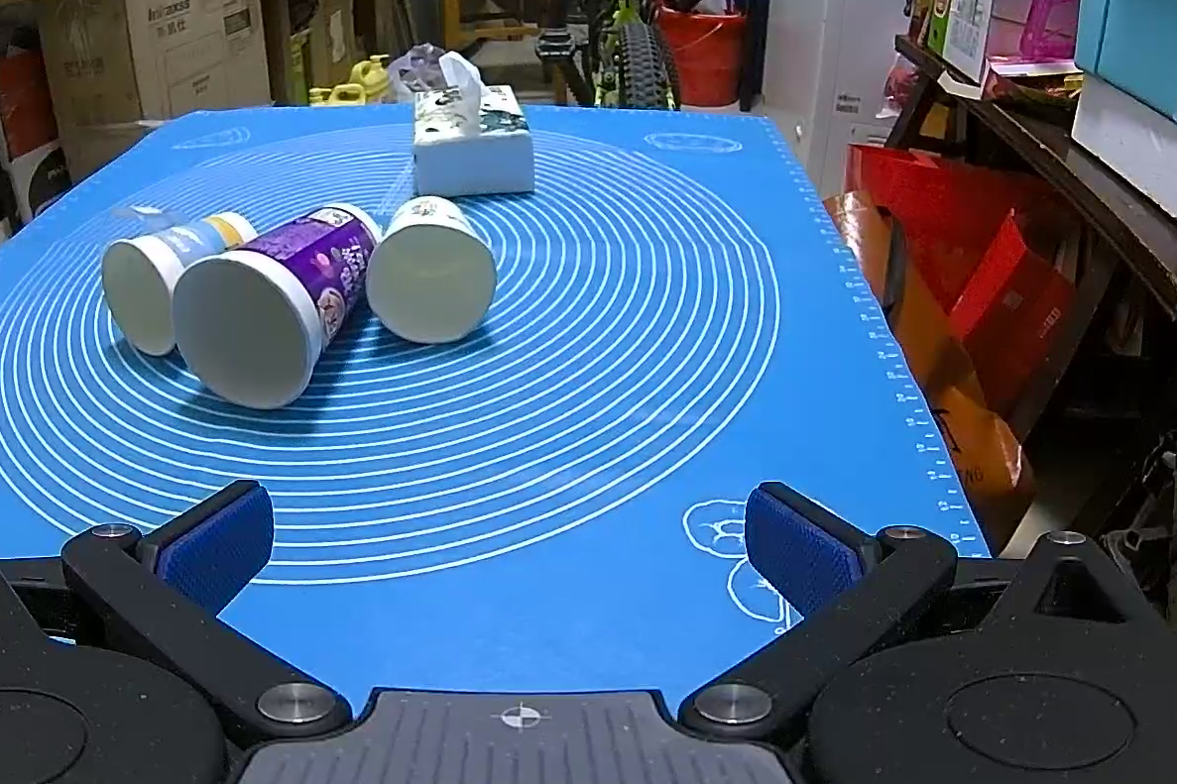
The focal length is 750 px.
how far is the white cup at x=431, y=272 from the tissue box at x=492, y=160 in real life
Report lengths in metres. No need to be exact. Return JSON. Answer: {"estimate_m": 0.20}
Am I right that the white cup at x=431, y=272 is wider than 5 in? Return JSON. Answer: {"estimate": false}
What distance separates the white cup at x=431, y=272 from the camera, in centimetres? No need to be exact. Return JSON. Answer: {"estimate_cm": 38}
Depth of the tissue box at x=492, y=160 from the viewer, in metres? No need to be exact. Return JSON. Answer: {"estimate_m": 0.55}
